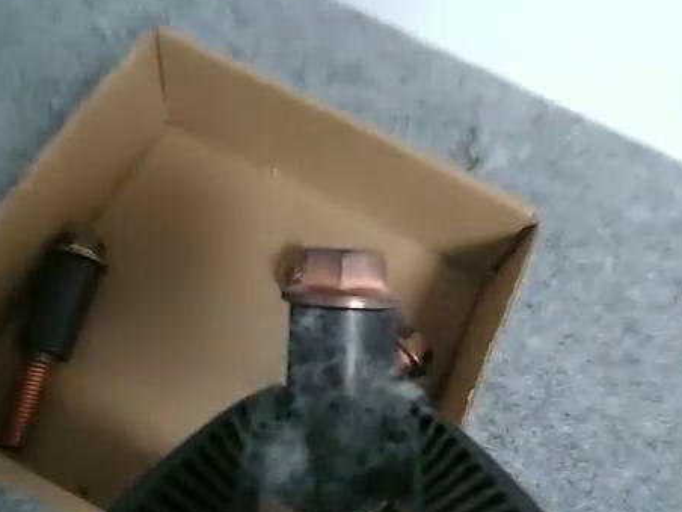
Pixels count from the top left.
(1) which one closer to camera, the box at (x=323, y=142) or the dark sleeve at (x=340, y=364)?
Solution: The dark sleeve.
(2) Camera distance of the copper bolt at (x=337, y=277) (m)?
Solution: 0.110 metres.
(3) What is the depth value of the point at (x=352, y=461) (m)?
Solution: 0.108 metres.
